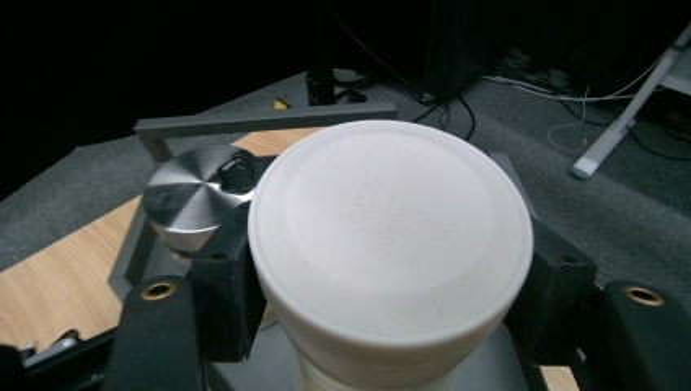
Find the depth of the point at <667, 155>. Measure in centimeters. 136.7
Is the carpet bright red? No, the carpet is grey.
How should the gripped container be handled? Keep it upright and hold it firmly around its sides without squeezing too hard.
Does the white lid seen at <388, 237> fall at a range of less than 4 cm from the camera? no
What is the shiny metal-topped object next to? The white-topped container
